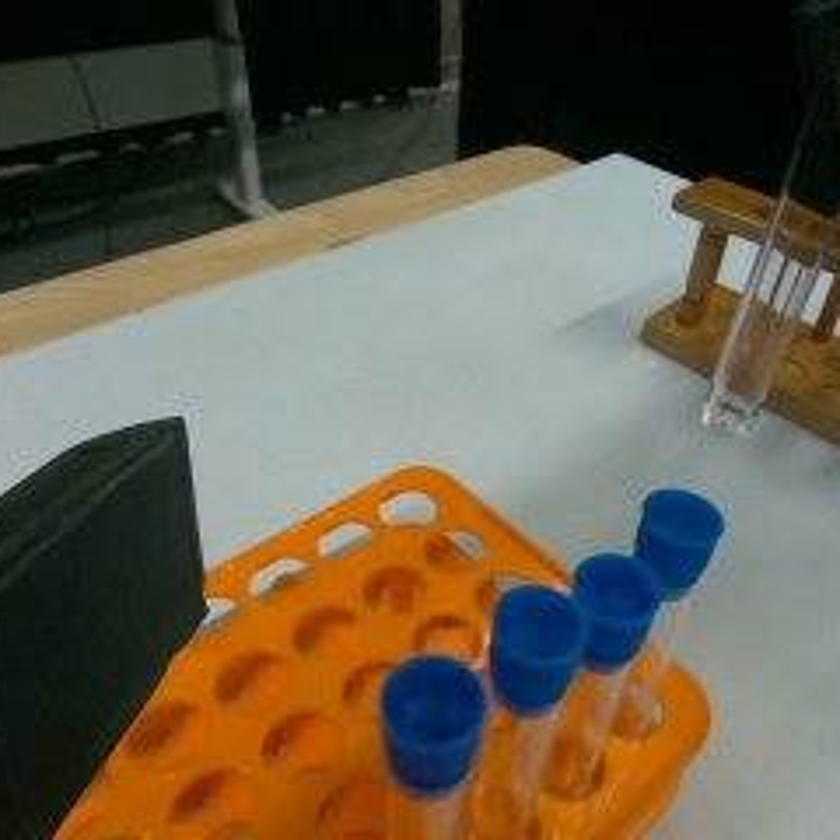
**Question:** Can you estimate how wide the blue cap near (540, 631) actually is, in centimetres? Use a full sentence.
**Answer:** The blue cap near (540, 631) is approximately 1.4 cm in width.

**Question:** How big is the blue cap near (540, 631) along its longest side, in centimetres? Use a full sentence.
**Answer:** The overall length of the blue cap near (540, 631) works out to 2.1 cm.

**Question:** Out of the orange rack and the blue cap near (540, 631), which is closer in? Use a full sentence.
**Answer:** Between the blue cap near (540, 631) and the orange rack, the nearer to the camera turns out to be the blue cap.

